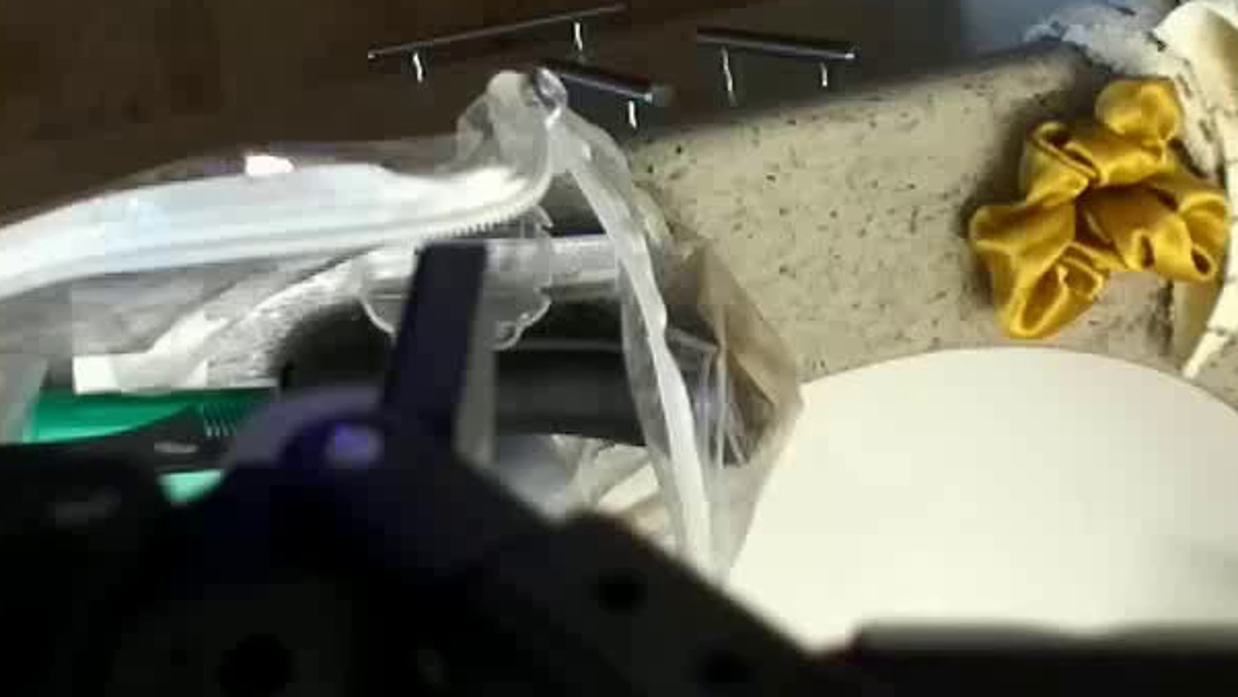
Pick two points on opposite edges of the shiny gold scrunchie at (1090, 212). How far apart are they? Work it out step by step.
True size ≈ 9.0 cm
Edges: (970, 244), (1201, 171)
Apparent size = √((1201 − 970)² + (244 − 171)²) = 242 px
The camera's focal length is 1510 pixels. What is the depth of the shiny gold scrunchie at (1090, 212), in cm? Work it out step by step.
Distance = focal length × true size ÷ apparent size = 1510 × 9.0 ÷ 242 = 56.2 cm
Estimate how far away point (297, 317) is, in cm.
45.4
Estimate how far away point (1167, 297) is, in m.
0.58
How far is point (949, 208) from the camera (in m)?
0.55
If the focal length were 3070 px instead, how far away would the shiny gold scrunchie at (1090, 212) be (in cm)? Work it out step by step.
Distance = focal length × true size ÷ apparent size = 3070 × 9.0 ÷ 242 = 114.2 cm
